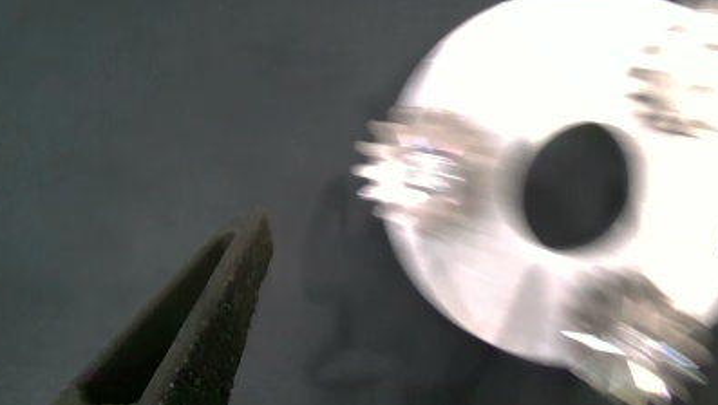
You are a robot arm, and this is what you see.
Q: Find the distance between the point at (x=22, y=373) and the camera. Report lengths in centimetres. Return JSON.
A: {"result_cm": 27.4}
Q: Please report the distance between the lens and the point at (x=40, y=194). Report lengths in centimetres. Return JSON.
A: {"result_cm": 25.8}
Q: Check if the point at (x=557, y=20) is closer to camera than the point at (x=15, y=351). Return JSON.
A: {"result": true}
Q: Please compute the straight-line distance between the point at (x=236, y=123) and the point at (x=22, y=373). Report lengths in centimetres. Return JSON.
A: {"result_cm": 15.0}
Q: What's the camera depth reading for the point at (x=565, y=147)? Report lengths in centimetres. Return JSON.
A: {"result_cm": 21.0}
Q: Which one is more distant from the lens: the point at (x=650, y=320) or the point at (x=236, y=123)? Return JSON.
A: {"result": "point at (x=236, y=123)"}
